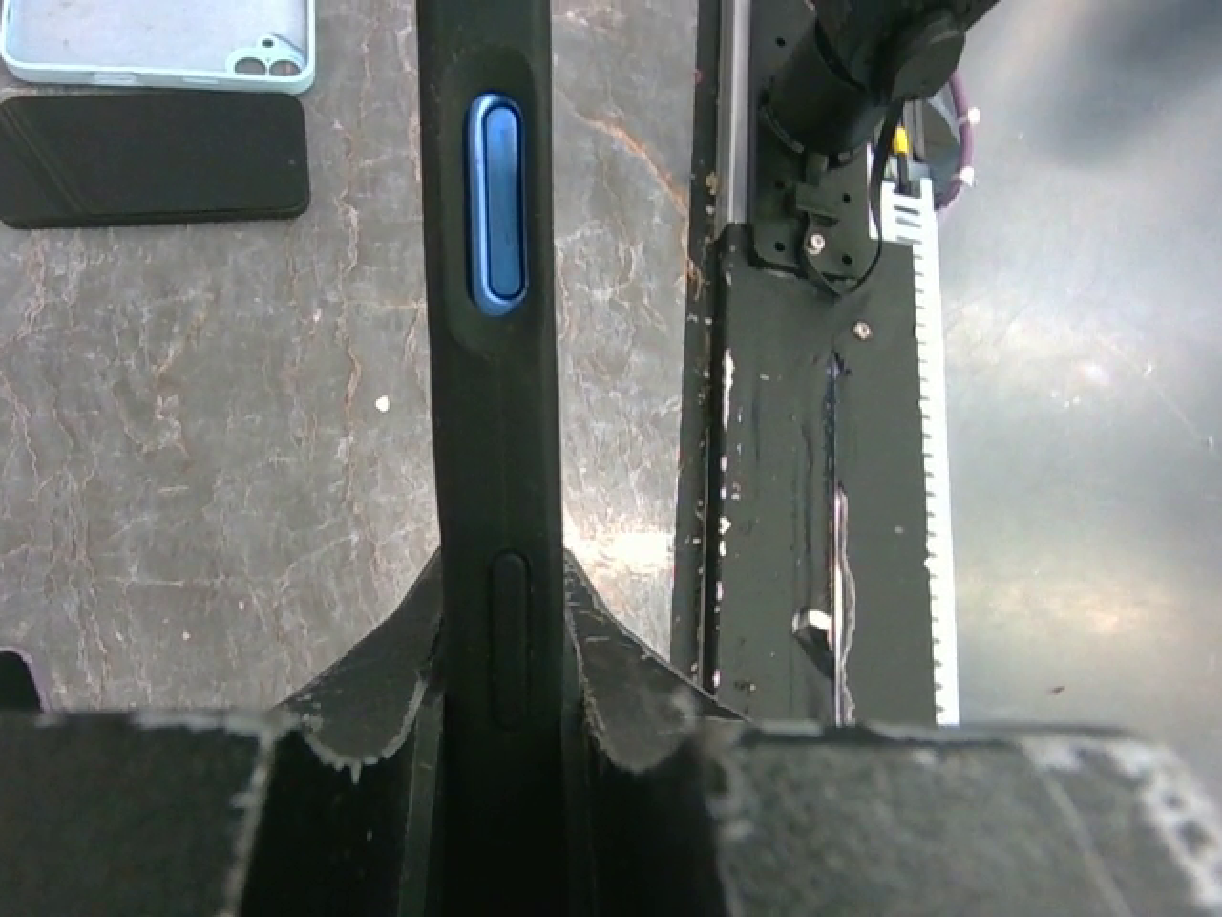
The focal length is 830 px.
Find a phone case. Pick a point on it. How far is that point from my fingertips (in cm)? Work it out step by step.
Where the fingertips would meet: at (507, 563), depth ~ 14.9 cm
Phone case: at (90, 42), depth ~ 42.0 cm
Ahead = object depth - fingertip depth = 42.0 - 14.9 = 27.1 cm
Right of the fingertips ~ -21.7 cm
Down from the fingertips ~ -23.3 cm
Distance = sqrt(ahead**2 + right**2 + down**2) = sqrt(27.1**2 + (-21.7)**2 + (-23.3)**2) = 41.8 cm
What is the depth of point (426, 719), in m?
0.08
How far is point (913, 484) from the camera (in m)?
0.43
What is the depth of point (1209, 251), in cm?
51.5
